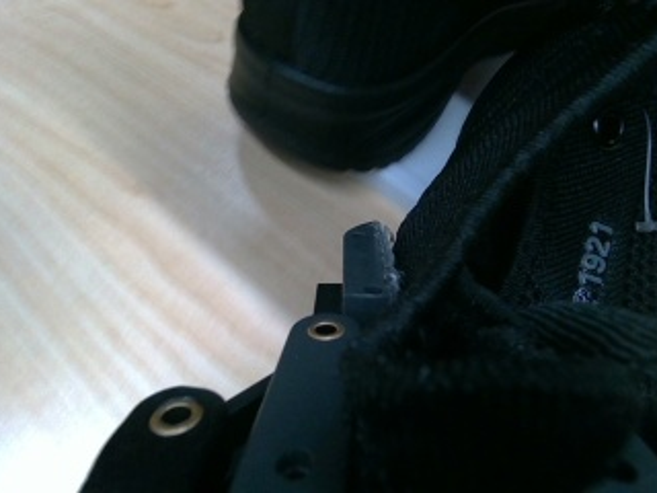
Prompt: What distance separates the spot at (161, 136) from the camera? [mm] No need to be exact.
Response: 210

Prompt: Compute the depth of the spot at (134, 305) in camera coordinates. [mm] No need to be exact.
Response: 170

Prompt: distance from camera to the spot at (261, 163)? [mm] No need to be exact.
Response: 203

